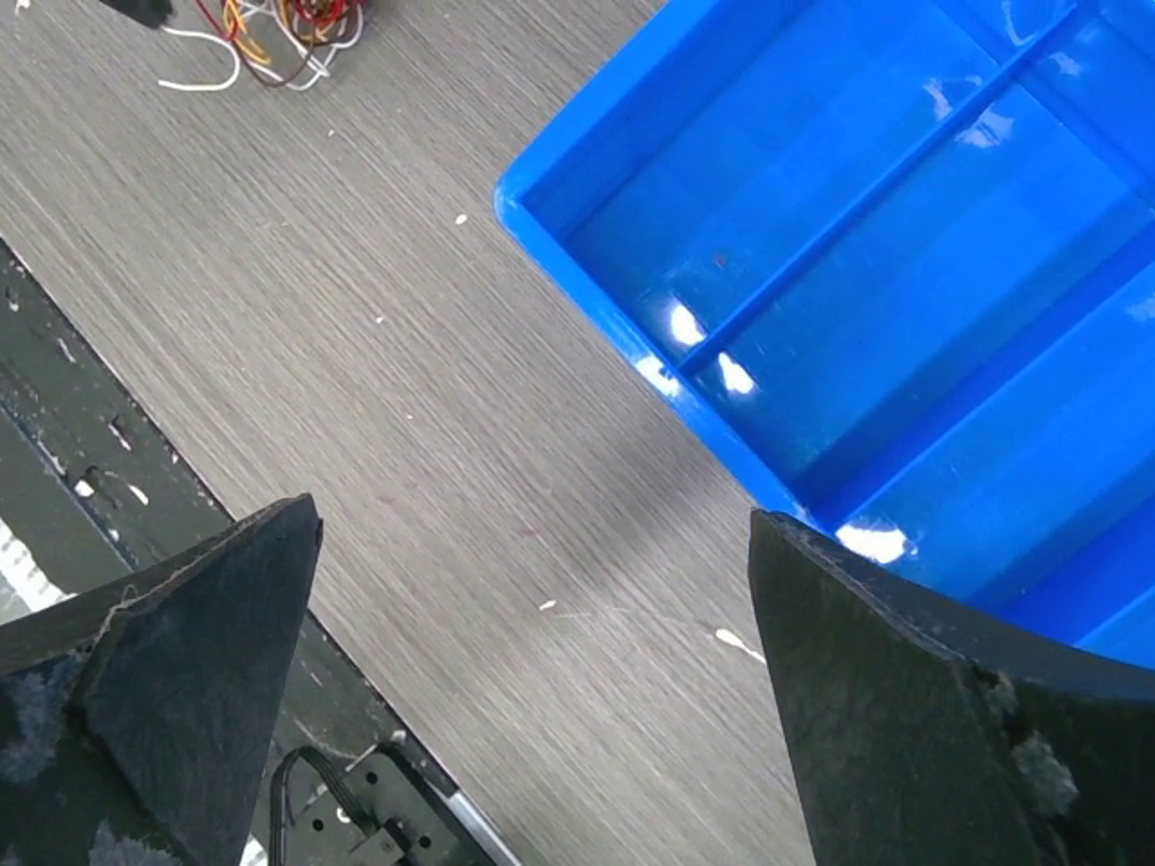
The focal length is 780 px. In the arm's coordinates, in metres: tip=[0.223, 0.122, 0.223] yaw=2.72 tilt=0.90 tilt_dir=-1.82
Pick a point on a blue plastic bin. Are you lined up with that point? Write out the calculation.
Blue plastic bin: at (914, 221)
Going straight down, the gripper lands at: (630, 471)
Error right in the image ≈ 0.119 m
Error up in the image ≈ 0.108 m
Image right, in the arm's axes = (cos(yaw), sin(yaw)) = (cos(2.72), sin(2.72)) = (-0.912, 0.409)
Image up, in the arm's axes = (-sin(yaw), cos(yaw)) = (-0.409, -0.912)
Move = error right × image right + error up × image up = 0.119 × (-0.912, 0.409) + 0.108 × (-0.409, -0.912) = (-0.153, -0.050) m
Target = tip + move = (0.223, 0.122) + (-0.153, -0.050) = (0.070, 0.072) m
Length of the move = √((-0.153)² + (-0.050)²) = 0.161 m
Lined up (within 0.02 m)? 0.161 ≥ 0.02, so no
